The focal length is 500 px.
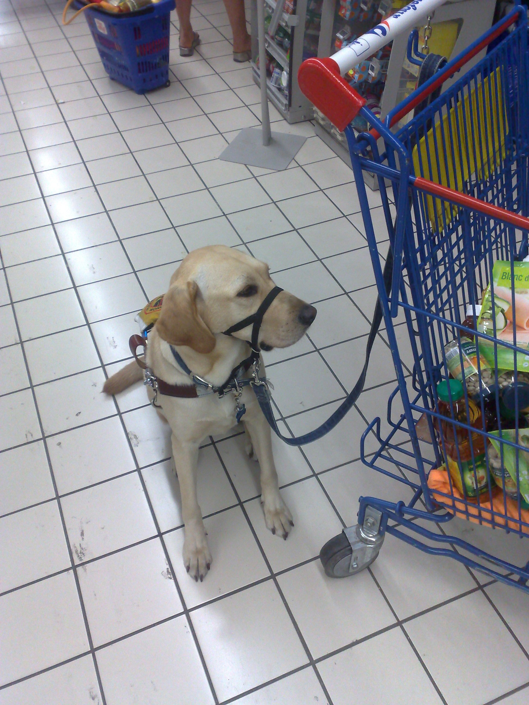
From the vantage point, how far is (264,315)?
1202 mm

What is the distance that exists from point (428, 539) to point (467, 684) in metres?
0.37

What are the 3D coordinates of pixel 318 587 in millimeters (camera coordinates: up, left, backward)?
(-666, -154, -1408)

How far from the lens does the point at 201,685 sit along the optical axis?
1.27m

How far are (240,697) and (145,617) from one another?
0.33 m

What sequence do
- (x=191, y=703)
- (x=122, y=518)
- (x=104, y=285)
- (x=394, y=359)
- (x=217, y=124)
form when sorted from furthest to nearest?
(x=217, y=124)
(x=104, y=285)
(x=122, y=518)
(x=191, y=703)
(x=394, y=359)

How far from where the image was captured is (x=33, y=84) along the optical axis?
139 inches

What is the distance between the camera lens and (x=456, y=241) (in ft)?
3.08

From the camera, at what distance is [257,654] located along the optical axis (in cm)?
130

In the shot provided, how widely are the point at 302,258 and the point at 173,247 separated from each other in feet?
2.05

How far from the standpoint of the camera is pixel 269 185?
270cm

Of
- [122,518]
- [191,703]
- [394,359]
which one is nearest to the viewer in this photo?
[394,359]

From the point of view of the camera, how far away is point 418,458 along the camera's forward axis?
1091mm

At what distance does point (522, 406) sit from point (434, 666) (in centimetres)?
79

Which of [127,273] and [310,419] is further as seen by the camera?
[127,273]

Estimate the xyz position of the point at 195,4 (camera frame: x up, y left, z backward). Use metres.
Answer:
(3.08, 0.61, -4.39)

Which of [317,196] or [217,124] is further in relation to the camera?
[217,124]

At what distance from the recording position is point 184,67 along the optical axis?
363 centimetres

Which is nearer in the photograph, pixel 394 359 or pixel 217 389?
pixel 394 359

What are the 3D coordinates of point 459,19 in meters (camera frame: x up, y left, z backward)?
(1.57, -0.92, -2.34)

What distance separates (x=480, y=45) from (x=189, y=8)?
3.31 metres

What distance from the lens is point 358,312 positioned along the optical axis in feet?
6.90

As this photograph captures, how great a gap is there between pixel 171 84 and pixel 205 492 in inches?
118
